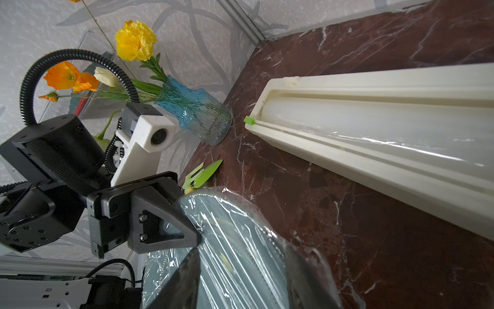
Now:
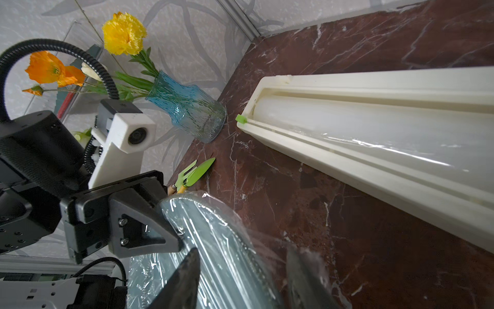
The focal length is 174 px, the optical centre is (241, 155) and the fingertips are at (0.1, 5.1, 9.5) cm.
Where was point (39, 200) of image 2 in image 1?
[62, 200]
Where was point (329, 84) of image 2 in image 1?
[338, 84]
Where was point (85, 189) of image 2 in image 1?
[107, 187]
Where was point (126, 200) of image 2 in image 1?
[147, 196]
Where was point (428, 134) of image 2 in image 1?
[439, 129]
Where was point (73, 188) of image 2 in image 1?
[95, 187]
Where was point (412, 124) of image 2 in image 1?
[423, 120]
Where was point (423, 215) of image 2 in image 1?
[436, 211]
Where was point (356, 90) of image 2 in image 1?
[364, 89]
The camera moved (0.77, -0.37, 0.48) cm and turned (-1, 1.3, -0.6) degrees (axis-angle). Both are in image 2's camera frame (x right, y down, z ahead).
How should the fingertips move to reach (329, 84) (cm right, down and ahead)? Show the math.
Match in image 1: (338, 84)
Lens distortion: small
With the camera's turn undone = (338, 84) rotated by (1, -1.3, 0.6) degrees = (334, 82)
Shift in x = 334 - 329 = 5 px, too small to triangulate
Depth ≈ 19.1 cm
Right of the camera ≈ 9.8 cm
Down from the camera ≈ -7.4 cm
From the fingertips = (right, down, depth) - fingertips = (9.8, -7.4, 19.1) - (0.1, 5.1, 9.5) = (9.7, -12.5, 9.6) cm
Between the fingers? no
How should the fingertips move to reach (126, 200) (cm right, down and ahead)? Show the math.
Match in image 1: (147, 196)
Lens distortion: small, but non-square pixels can throw off triangulation
Depth ≈ 16.7 cm
Right of the camera ≈ -11.0 cm
Down from the camera ≈ 4.0 cm
From the fingertips = (right, down, depth) - fingertips = (-11.0, 4.0, 16.7) - (0.1, 5.1, 9.5) = (-11.1, -1.1, 7.2) cm
Between the fingers? no
